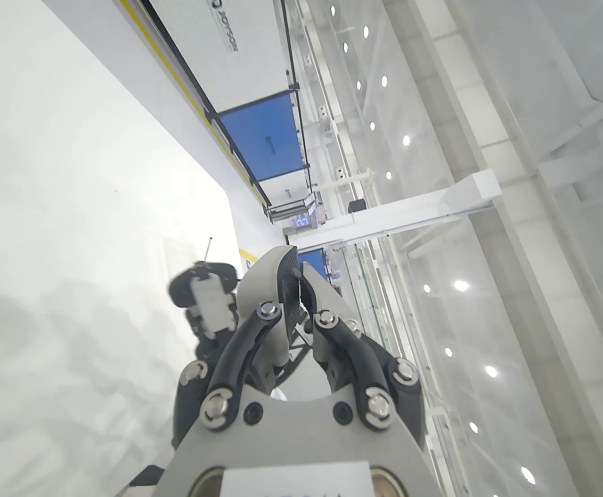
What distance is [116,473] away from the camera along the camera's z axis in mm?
208

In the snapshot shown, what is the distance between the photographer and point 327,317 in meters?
0.090

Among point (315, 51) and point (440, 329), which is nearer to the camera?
point (440, 329)

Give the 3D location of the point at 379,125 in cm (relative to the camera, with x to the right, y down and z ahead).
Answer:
(172.7, -297.9, 454.7)

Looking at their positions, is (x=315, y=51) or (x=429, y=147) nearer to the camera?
(x=429, y=147)

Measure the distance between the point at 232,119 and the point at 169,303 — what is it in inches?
102.96

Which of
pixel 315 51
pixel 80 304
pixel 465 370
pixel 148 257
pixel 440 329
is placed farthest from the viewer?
pixel 315 51

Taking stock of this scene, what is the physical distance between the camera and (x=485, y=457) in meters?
3.545

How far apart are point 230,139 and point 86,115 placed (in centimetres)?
263.3

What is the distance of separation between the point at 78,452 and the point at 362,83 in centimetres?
635.3

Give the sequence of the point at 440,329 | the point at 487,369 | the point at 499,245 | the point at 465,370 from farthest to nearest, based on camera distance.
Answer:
1. the point at 440,329
2. the point at 465,370
3. the point at 487,369
4. the point at 499,245

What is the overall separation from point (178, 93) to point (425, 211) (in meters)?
3.768

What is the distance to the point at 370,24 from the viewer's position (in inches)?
154.59

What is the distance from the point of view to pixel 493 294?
3107 millimetres

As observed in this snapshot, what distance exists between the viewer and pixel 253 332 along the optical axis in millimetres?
83

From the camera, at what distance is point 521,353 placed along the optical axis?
2.834 metres

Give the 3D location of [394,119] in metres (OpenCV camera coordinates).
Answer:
(1.847, -2.792, 4.090)

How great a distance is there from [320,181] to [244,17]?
3295mm

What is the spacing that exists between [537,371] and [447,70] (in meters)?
4.158

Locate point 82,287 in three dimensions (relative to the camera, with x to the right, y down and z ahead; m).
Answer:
(-0.240, 0.027, 0.230)

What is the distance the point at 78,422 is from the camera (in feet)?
0.631

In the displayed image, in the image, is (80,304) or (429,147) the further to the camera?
(429,147)

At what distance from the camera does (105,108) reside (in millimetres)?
318
